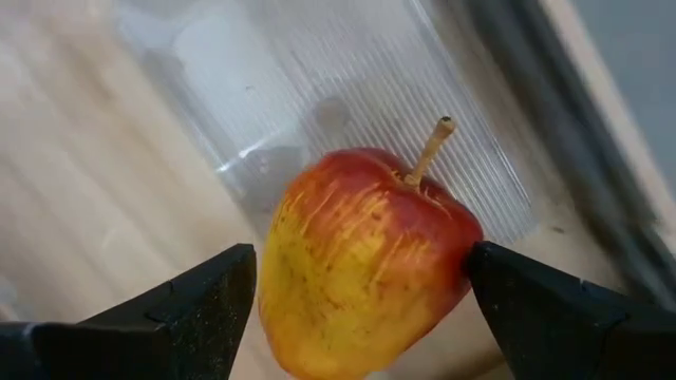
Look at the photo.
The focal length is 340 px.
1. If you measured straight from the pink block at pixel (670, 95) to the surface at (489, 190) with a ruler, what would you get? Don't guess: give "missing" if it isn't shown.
missing
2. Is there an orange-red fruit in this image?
yes
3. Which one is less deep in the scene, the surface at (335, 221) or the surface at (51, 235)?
The surface at (335, 221) is closer to the camera.
